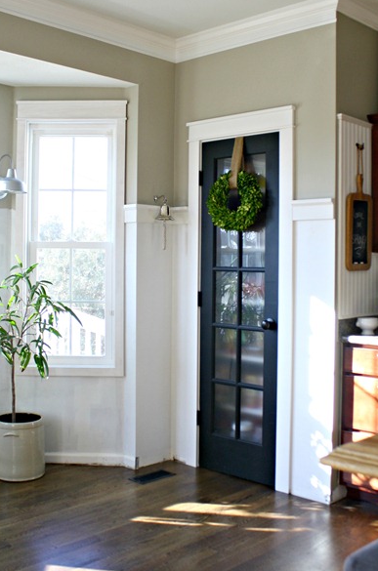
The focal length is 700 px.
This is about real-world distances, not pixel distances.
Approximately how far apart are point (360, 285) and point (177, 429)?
1.61m

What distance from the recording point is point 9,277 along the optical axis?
4.28 meters

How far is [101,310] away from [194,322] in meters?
0.65

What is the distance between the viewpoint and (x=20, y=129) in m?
4.67

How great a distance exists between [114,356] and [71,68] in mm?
1875

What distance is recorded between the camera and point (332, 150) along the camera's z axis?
13.2ft

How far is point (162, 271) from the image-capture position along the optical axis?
4.79 metres

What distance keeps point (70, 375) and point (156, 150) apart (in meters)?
1.63

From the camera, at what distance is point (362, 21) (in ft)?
13.9

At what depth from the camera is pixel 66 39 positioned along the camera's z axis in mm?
4259

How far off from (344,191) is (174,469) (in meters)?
2.12

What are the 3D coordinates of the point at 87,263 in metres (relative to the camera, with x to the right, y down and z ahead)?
(-0.70, -0.15, 4.76)

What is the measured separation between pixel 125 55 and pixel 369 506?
319cm

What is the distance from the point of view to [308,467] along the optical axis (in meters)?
4.10

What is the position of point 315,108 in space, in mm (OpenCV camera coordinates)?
(738, -1036, 4110)

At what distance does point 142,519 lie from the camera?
3.72 m

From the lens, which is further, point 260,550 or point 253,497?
point 253,497

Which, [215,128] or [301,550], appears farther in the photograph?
[215,128]

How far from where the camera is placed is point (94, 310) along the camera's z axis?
4.77 meters

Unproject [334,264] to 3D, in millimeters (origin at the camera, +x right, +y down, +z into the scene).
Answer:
(835, -123, 4007)
